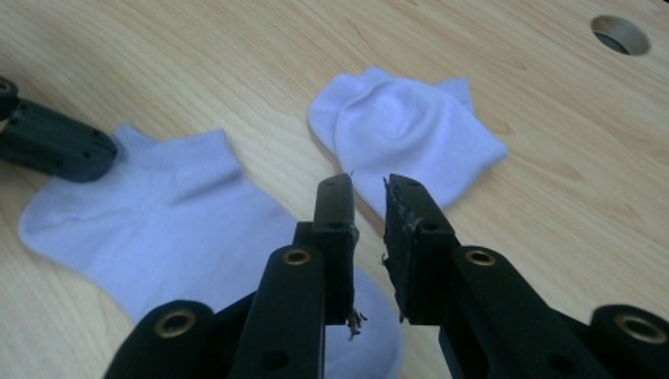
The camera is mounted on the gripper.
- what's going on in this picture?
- a black robot gripper is over a light wooden table with pale socks on it, and part of another black device reaches in from the left.
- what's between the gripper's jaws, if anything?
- nothing, the jaws look empty.
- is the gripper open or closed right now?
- it's mostly closed, with just a narrow gap between the jaws.
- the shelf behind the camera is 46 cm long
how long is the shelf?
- the shelf is 46 cm long.
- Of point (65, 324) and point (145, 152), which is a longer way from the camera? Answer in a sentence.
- Point (145, 152) is deeper.
